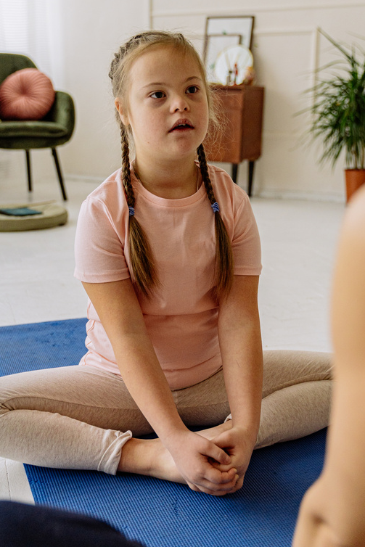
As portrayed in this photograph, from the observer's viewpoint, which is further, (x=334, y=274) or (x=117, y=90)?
(x=117, y=90)

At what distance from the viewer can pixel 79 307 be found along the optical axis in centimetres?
208

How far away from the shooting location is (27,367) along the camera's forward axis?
1582mm

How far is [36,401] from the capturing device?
3.78 ft

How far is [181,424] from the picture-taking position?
40.2 inches

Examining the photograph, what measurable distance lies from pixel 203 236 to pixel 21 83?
3228 millimetres

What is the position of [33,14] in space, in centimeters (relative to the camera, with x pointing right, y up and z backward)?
(-101, 176, -466)

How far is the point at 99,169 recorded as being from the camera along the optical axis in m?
5.02

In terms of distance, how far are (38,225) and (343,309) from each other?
304 cm

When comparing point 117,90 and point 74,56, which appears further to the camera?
point 74,56

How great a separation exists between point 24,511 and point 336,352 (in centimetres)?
27

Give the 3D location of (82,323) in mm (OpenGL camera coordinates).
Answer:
(-277, -139, -1902)

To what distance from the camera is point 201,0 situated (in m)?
4.30

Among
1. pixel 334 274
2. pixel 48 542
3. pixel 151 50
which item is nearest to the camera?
pixel 334 274

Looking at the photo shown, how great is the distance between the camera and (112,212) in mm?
1111

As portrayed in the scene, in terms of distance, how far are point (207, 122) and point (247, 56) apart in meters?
3.24

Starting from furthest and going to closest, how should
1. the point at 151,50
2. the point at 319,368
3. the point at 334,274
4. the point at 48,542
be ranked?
the point at 319,368, the point at 151,50, the point at 48,542, the point at 334,274

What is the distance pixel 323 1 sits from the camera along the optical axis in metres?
3.94

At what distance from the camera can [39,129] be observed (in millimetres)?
3729

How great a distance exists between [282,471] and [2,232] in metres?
2.33

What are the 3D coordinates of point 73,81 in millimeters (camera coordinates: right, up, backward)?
(-779, 1374, -4914)

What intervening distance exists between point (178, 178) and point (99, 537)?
77 cm

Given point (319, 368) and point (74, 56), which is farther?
point (74, 56)
